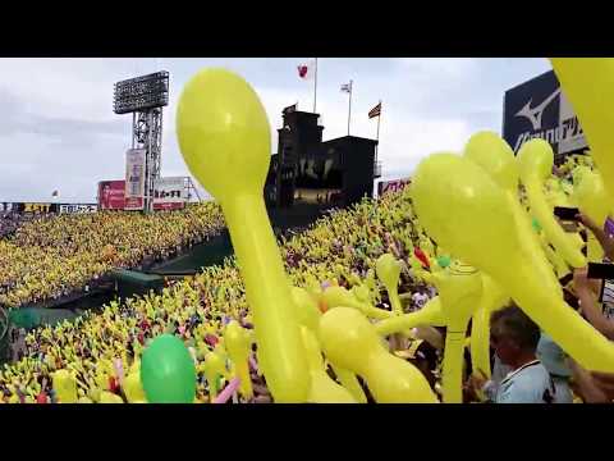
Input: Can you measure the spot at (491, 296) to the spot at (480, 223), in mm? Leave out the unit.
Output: 931
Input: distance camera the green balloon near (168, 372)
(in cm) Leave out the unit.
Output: 465
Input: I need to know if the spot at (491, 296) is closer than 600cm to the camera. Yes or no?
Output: Yes.
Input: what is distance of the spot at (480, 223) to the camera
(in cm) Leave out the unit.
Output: 401
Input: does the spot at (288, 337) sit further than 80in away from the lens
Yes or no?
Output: Yes.
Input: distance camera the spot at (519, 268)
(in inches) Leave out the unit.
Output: 160
